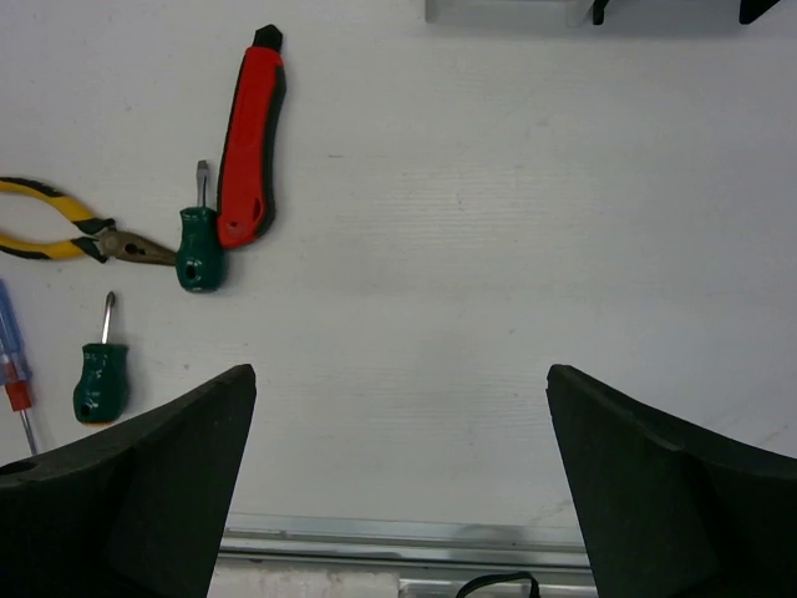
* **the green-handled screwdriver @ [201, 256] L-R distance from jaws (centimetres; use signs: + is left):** +13.5
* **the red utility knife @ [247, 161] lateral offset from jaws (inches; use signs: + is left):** +4.1
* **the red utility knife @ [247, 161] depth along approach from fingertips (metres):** 0.215
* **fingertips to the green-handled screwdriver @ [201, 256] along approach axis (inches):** 6.5
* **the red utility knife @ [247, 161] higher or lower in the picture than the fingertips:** higher
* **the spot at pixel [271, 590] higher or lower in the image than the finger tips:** lower
